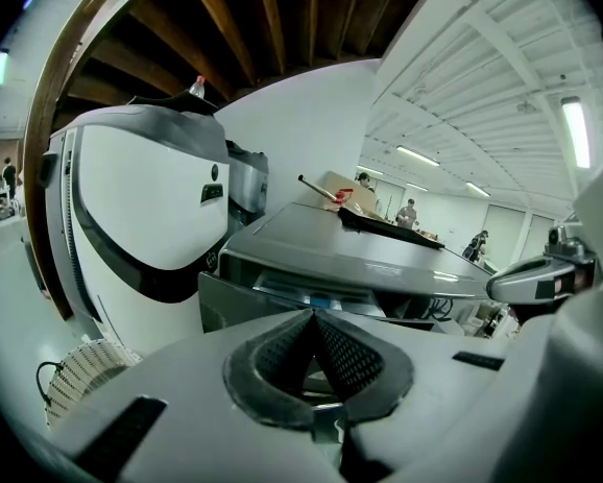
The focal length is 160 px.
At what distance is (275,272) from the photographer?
148 millimetres

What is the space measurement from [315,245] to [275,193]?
136.2cm

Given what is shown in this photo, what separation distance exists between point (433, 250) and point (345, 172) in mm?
1267

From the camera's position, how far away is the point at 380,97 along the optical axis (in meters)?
1.563

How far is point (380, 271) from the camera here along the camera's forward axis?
16.9 cm

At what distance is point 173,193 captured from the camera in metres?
0.298

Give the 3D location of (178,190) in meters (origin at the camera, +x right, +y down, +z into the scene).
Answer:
(-0.289, -0.116, 0.310)

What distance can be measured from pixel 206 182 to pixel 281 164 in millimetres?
1107

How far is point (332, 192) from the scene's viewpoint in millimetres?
1358

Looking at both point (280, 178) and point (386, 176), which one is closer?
point (280, 178)

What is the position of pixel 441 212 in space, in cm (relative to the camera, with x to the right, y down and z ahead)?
(445.7, -88.5, 389.2)

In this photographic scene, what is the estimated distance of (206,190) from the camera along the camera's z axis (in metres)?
0.405

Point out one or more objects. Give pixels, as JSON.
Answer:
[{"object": "drawer", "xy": [320, 300]}]

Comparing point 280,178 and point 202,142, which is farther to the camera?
point 280,178

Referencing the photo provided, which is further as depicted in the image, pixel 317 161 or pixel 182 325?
pixel 317 161

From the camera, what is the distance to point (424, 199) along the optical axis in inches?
168.14

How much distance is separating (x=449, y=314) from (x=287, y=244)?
231 millimetres

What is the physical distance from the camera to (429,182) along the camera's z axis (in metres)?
3.726
